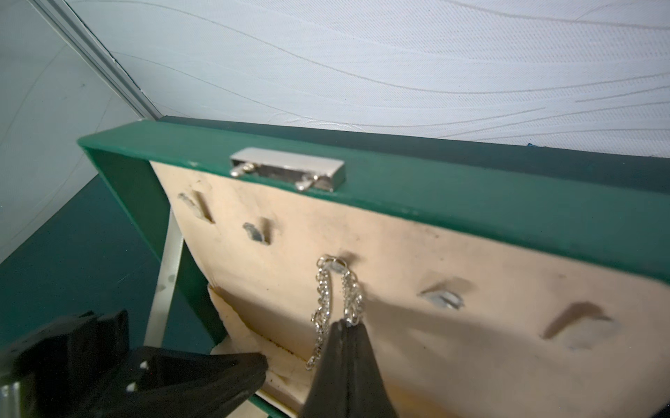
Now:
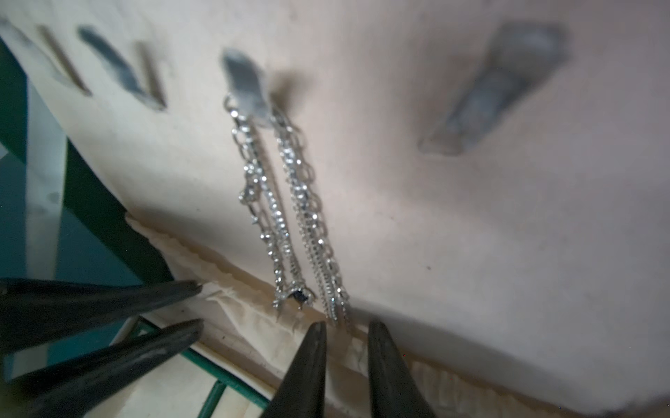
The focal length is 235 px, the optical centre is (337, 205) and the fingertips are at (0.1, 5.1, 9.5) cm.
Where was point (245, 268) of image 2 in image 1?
[290, 343]
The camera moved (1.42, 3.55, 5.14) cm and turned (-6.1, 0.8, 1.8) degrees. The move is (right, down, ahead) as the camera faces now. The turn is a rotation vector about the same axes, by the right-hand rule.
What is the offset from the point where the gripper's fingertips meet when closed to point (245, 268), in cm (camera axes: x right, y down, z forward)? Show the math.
Same point in image 1: (290, 343)
Lens distortion: small
Without the rotation = (290, 343) rotated by (6.1, -0.8, -1.8) degrees = (293, 313)
Shift in x = 293 − 245 = 48 px
Pixels from centre = 293 − 337 = -44 px
Depth = (focal length × move right − pixels from centre × move ahead) / shift = (235 × 1.42 − (-44) × 5.14) / 48 = (333.7 − (-226.16)) / 48 = 559.86 / 48 = 11.7 cm
Right of the camera ≈ -4.6 cm
Down from the camera ≈ 2.9 cm
From the fingertips = (right, down, depth) − fingertips = (-4.6, 2.9, 11.7) − (0.1, 5.1, 9.5) = (-4.7, -2.2, 2.2) cm
Would the fingertips close on that exact spot? no
